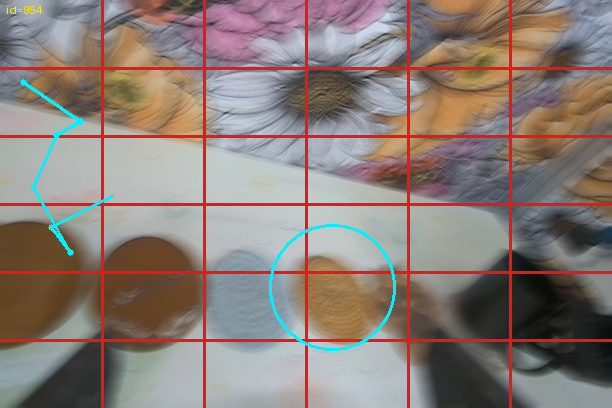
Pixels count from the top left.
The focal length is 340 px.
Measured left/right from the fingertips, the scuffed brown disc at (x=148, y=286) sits 12.0 cm to the left.
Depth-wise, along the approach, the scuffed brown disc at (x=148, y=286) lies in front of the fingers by 19.0 cm.
